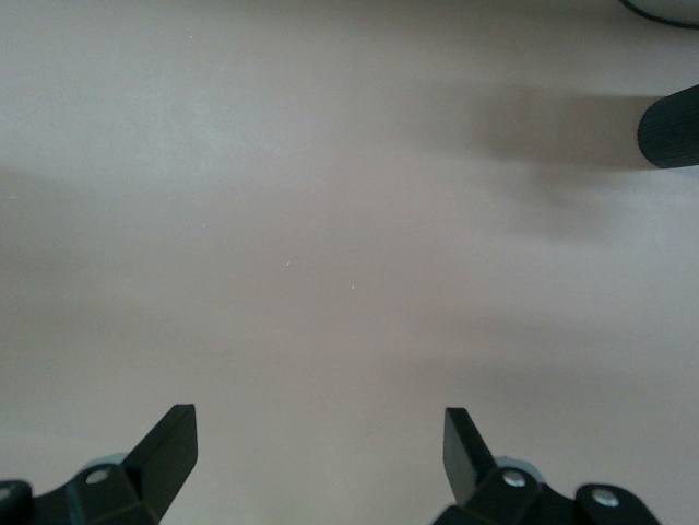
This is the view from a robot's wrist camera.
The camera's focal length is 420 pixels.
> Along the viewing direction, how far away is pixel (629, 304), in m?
0.60 m
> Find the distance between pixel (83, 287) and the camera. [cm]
62 cm
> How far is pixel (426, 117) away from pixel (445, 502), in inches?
23 in
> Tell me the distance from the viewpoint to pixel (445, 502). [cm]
65 cm
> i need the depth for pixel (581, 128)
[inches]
22 in
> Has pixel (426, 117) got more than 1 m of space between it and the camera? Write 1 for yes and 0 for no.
0
